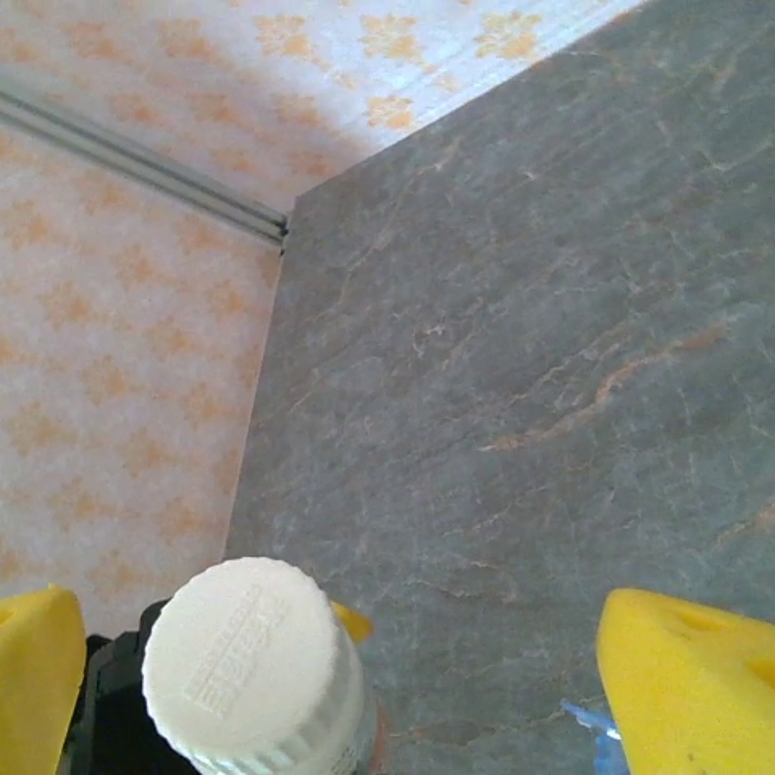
Measure the gap from the fingertips to the pill bottle. -> 4.1 cm.
